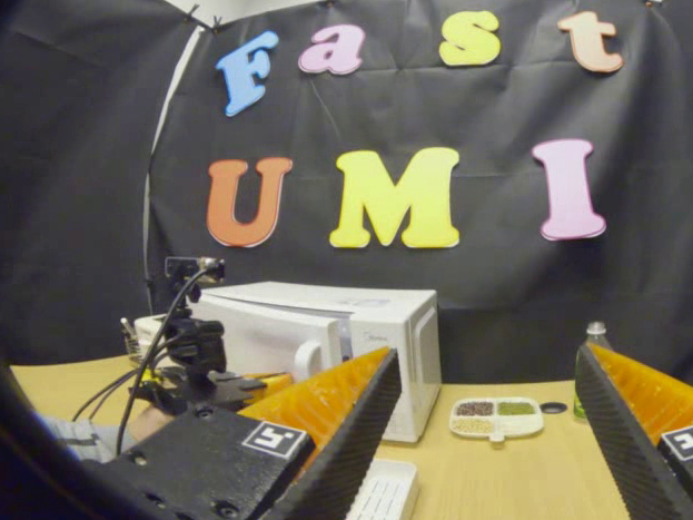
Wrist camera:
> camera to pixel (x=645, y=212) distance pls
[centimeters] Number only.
65.2
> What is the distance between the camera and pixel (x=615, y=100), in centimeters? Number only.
65.8
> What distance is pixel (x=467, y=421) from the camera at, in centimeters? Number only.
56.0
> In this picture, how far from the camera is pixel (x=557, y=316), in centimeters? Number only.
76.3
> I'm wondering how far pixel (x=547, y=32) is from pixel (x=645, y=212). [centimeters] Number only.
70.9
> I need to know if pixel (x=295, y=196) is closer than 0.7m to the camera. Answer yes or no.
no
